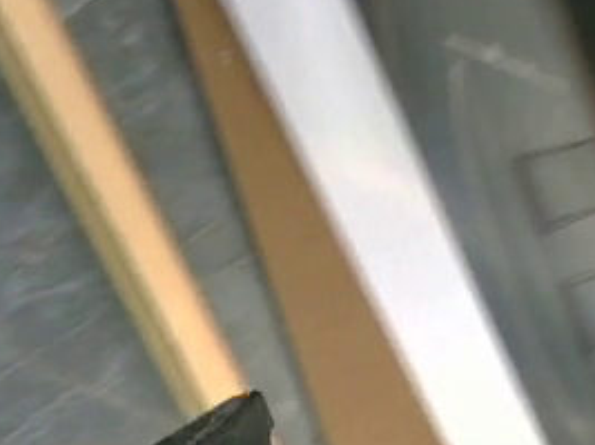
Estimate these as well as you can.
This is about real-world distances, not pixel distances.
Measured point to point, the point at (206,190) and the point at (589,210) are 0.145 m apart.
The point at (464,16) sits 0.350 m from the camera.
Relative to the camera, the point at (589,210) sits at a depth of 0.371 m.
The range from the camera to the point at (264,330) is 0.365 m.
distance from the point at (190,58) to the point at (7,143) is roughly 0.066 m
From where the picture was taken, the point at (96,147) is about 0.332 m away.
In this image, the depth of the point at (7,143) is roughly 0.340 m.
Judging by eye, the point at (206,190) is 0.359 m from the camera.
